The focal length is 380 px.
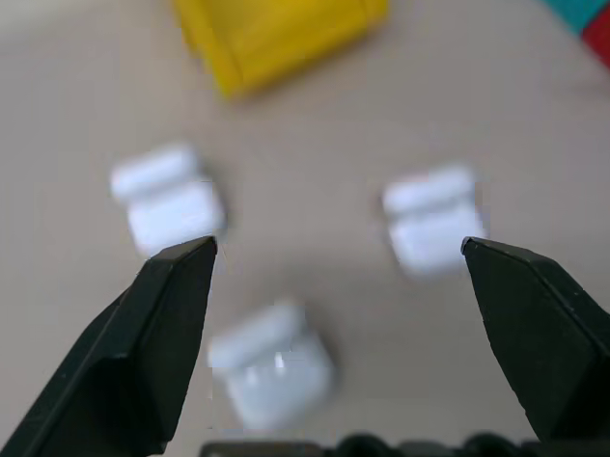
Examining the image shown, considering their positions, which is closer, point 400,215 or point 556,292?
point 556,292

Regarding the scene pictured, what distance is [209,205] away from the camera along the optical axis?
191 millimetres

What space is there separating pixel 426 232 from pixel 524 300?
0.11 metres

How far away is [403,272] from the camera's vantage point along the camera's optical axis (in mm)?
192

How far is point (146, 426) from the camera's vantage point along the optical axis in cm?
6.6

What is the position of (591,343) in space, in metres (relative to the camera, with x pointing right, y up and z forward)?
(0.046, -0.018, 0.060)

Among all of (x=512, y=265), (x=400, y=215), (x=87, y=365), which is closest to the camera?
(x=87, y=365)

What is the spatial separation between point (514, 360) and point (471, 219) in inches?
4.77

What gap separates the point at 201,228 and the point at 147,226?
26mm

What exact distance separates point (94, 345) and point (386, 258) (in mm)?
155

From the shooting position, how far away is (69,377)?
5.7 centimetres

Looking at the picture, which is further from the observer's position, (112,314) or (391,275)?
(391,275)

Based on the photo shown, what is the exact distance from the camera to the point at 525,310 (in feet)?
0.25

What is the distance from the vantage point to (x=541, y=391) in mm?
70

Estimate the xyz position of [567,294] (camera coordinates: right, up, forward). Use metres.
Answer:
(0.047, -0.012, 0.068)

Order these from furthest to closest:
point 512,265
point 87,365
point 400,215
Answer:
1. point 400,215
2. point 512,265
3. point 87,365

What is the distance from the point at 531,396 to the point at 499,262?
2.8 cm

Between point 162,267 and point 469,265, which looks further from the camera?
point 469,265

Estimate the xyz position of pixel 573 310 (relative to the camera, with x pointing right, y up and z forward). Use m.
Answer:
(0.046, -0.014, 0.065)

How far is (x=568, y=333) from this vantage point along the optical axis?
0.210 feet

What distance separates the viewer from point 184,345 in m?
0.08

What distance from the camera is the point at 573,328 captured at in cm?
6.3
